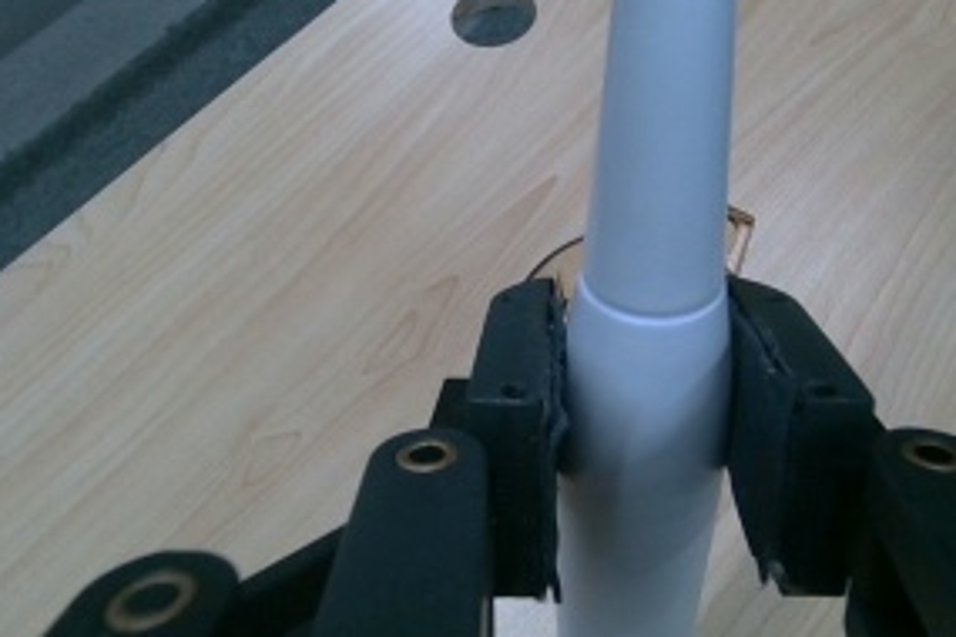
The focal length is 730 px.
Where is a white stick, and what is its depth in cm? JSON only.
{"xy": [649, 373], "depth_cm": 8.8}
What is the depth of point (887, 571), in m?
0.070
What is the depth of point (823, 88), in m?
0.374
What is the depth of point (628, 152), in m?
0.082
